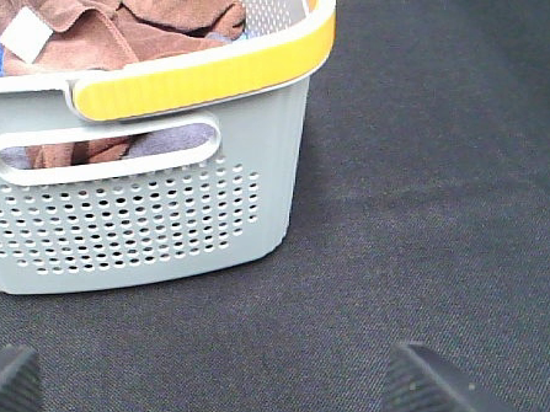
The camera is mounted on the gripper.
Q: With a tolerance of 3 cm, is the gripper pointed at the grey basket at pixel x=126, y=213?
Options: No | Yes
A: No
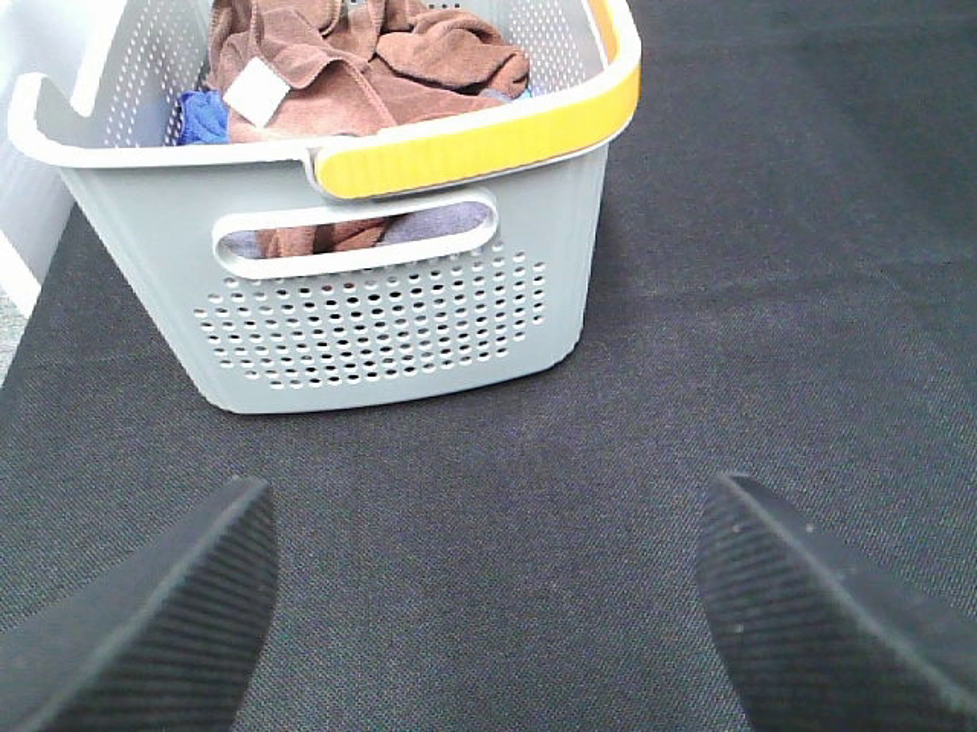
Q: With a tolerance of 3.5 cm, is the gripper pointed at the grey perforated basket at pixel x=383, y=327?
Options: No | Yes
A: No
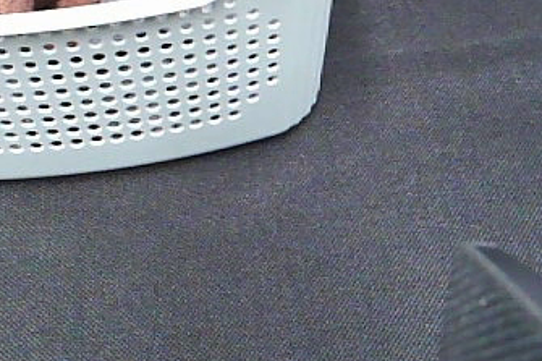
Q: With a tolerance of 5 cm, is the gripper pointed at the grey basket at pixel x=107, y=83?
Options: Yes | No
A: No
